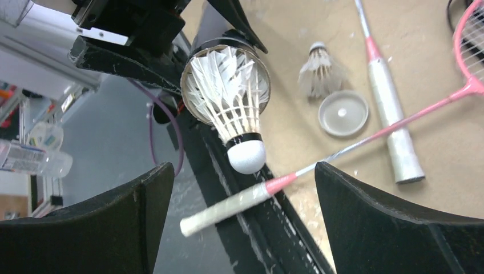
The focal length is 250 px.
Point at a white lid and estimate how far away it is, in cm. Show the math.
Pixel: (343, 108)
Edge pixels: (318, 113), (368, 113)
Size in the image = 368 - 318 = 50 px
Actual size ≈ 6.6 cm
Distance from the camera = focal length * actual size / size in the image = 250 * 6.6 / 50 = 33.0 cm
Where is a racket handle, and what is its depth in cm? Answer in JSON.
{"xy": [253, 195], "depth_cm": 35.0}
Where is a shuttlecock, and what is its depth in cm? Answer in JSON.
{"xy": [226, 85], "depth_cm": 16.8}
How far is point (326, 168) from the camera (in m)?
0.128
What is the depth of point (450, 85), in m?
0.297
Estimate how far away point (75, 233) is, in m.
0.063
